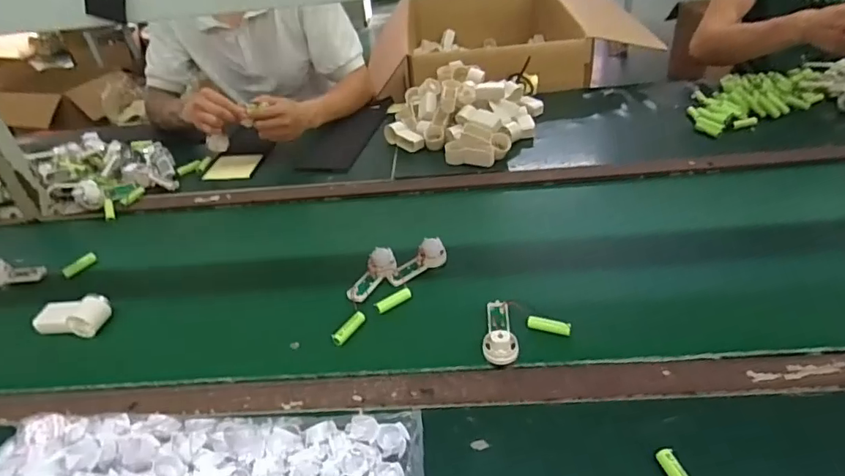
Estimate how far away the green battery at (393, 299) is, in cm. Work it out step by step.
Edges: (377, 309), (411, 291)
True size ≈ 5.1 cm
Apparent size = √((411 - 377)² + (309 - 291)²) = 38 px
Focal length ≈ 520 px
Distance = focal length × true size / apparent size = 520 × 5.1 / 38 = 69.8 cm
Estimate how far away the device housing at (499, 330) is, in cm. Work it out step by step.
Edges: (489, 302), (506, 366)
True size ≈ 7.8 cm
Apparent size = √((506 - 489)² + (366 - 302)²) = 66 px
Distance = focal length × true size / apparent size = 520 × 7.8 / 66 = 61.5 cm
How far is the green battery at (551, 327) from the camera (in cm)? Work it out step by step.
Edges: (526, 321), (570, 330)
True size ≈ 5.4 cm
Apparent size = √((570 - 526)² + (330 - 321)²) = 45 px
Distance = focal length × true size / apparent size = 520 × 5.4 / 45 = 62.4 cm
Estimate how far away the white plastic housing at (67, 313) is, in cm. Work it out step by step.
Edges: (32, 326), (112, 310)
True size ≈ 11.1 cm
Apparent size = √((112 - 32)² + (326 - 310)²) = 82 px
Distance = focal length × true size / apparent size = 520 × 11.1 / 82 = 70.4 cm
